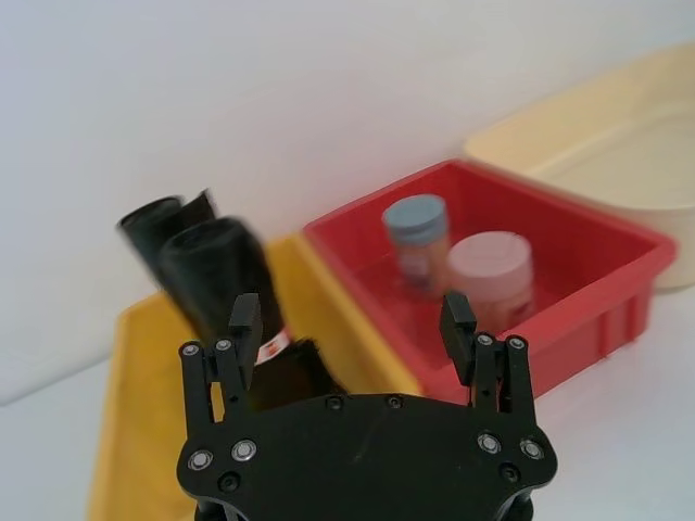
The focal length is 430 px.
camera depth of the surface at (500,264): 31cm
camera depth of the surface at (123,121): 37cm
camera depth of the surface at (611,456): 26cm
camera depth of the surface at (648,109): 57cm
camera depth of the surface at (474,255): 33cm
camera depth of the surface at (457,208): 49cm
